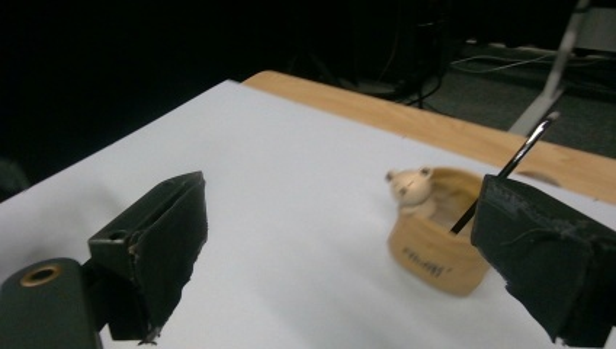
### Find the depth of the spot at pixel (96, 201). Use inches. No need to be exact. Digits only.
17

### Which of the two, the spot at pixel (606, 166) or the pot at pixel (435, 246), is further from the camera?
spot at pixel (606, 166)

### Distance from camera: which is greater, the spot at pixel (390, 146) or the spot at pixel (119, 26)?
spot at pixel (119, 26)

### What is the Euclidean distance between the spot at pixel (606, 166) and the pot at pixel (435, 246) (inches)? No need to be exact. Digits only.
11

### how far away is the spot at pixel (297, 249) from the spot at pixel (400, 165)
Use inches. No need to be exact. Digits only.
6

